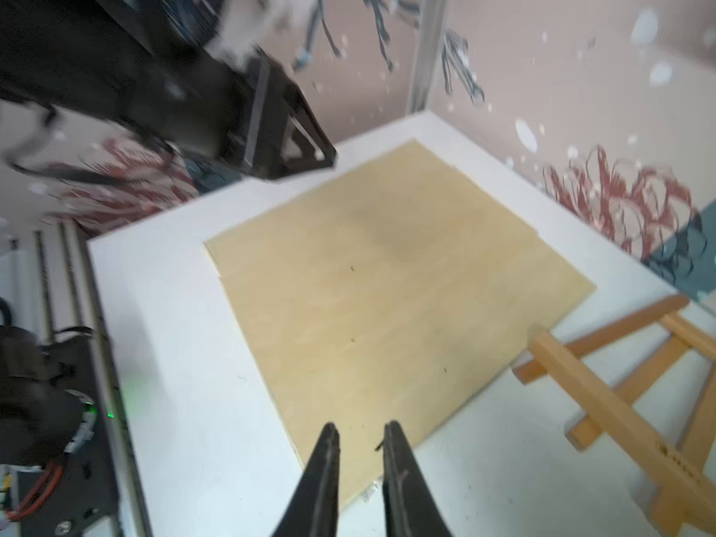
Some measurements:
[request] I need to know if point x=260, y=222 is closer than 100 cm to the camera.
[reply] Yes
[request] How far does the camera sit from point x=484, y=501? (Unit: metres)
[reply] About 0.302 m.
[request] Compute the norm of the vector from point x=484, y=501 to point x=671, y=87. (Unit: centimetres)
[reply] My estimate is 54.6 cm.
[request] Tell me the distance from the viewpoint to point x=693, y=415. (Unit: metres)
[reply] Depth: 0.325 m.
